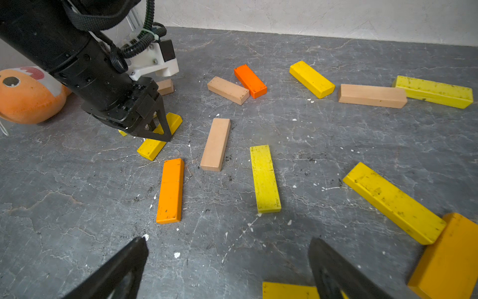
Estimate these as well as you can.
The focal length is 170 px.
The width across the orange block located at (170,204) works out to 3.2 cm.
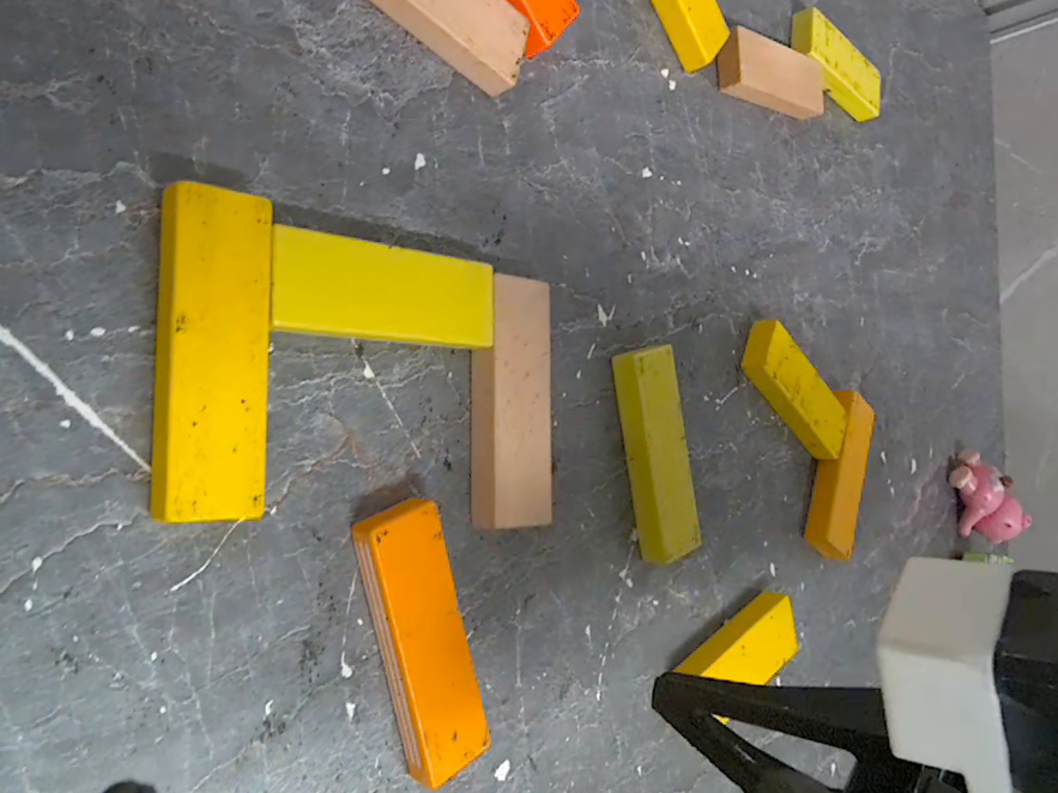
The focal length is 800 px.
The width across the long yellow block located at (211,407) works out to 3.0 cm.
